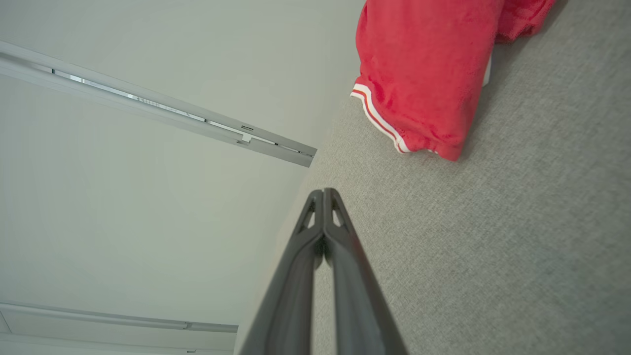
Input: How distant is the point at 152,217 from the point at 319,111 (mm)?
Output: 681
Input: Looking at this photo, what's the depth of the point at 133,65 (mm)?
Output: 617
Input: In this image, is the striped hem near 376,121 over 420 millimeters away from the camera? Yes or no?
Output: no
